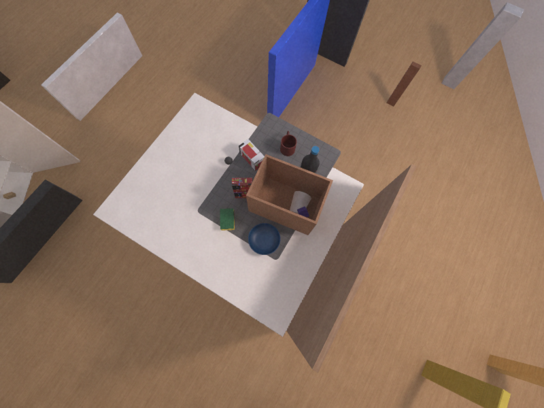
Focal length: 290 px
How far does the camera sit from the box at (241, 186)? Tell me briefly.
About 4ft.

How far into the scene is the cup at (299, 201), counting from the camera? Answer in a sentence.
It's 4ft away.

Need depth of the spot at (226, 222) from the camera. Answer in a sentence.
It's roughly 4ft from the lens.

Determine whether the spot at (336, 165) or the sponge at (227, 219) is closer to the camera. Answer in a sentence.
It's the sponge at (227, 219).

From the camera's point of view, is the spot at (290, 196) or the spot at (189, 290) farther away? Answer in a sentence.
The farther one is the spot at (189, 290).

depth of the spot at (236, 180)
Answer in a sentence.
The spot at (236, 180) sits about 4ft away.

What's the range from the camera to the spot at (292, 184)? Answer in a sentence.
That's 4ft.

